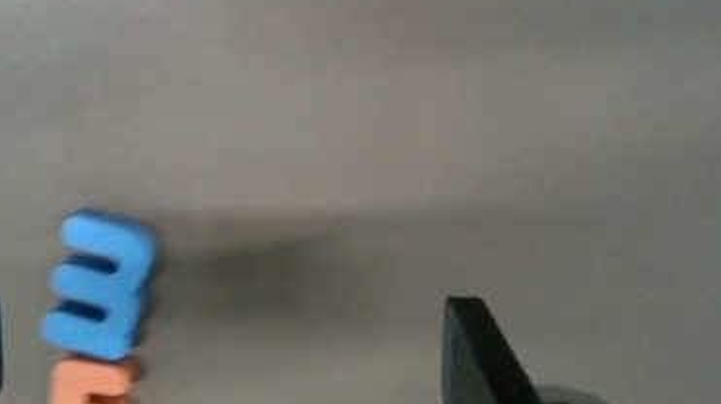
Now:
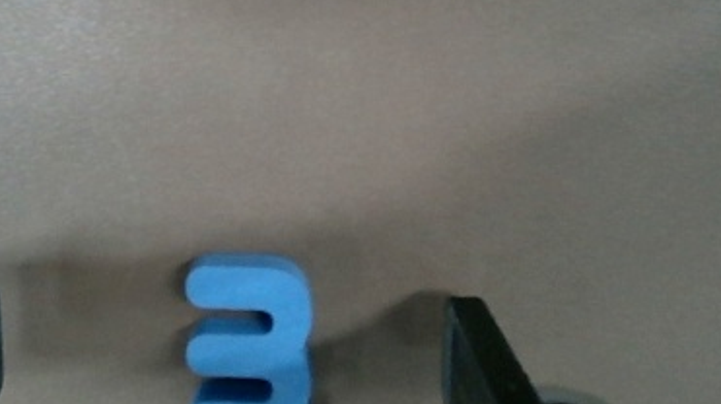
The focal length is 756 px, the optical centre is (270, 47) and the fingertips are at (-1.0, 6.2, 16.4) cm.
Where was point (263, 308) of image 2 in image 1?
[113, 257]
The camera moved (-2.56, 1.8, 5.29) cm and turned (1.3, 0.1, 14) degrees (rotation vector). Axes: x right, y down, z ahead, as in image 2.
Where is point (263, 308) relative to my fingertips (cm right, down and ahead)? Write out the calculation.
Same point in image 1: (113, 257)
Lens distortion: small
With the camera's turn undone = (113, 257) rotated by (-1.3, -0.1, -14) degrees = (168, 308)
Disparity in x = 168 - 263 = -95 px
Pixels from centre = 168 - 270 = -102 px
Depth = (focal length * move right - pixels from centre * move ahead) / disparity = (756 * (-2.56) - (-102) * 5.29) / (-95) = (-1935.36 - (-539.58)) / (-95) = -1395.78 / (-95) = 14.7 cm
Right of the camera = (x - centre x) * depth / focal length = (263 - 270) * 14.7 / 756 = -0.1 cm
Down from the camera = (y - centre y) * depth / focal length = (308 - 47) * 14.7 / 756 = 5.1 cm
Offset = (right, down, depth) - fingertips = (-0.1, 5.1, 14.7) - (-1.0, 6.2, 16.4) = (0.9, -1.1, -1.7) cm
Between the fingers? maybe
